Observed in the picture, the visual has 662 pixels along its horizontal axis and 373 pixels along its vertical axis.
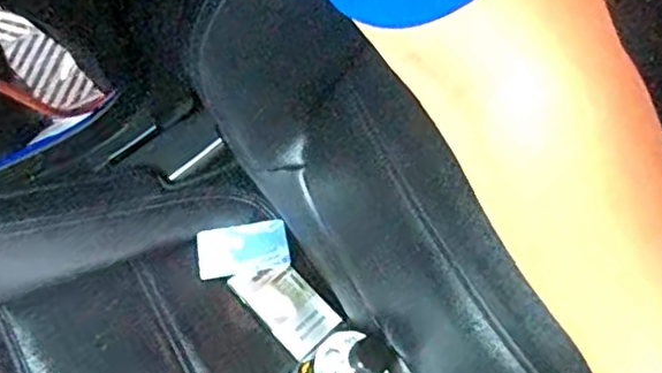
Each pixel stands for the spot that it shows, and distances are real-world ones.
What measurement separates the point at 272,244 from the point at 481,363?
0.244 meters

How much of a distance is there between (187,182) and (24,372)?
222 mm

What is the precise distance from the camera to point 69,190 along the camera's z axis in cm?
65.5

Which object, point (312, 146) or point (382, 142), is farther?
point (312, 146)

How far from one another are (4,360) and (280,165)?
0.292 metres

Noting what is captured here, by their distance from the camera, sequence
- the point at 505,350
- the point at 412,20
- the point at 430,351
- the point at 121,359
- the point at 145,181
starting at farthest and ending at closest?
the point at 145,181 → the point at 121,359 → the point at 430,351 → the point at 505,350 → the point at 412,20

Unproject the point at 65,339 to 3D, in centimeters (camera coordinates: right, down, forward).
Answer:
(-23.8, 13.7, 60.6)

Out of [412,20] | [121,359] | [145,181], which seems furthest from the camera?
[145,181]

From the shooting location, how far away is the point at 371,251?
556 millimetres

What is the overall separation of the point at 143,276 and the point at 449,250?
0.312 meters

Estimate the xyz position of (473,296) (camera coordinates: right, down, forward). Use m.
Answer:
(0.102, 0.078, 0.477)

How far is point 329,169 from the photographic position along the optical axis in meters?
0.566

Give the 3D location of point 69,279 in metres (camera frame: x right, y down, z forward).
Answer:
(-0.244, 0.087, 0.633)

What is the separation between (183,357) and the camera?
61.8cm

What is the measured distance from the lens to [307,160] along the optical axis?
0.584 metres

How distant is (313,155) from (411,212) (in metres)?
0.115

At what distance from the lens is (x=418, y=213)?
496mm

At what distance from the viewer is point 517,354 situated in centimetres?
46.4

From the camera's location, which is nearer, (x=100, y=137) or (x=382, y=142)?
(x=382, y=142)

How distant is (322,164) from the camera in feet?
1.873

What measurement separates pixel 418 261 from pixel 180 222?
266 mm

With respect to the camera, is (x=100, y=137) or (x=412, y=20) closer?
(x=412, y=20)

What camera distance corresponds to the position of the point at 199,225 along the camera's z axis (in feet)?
2.188
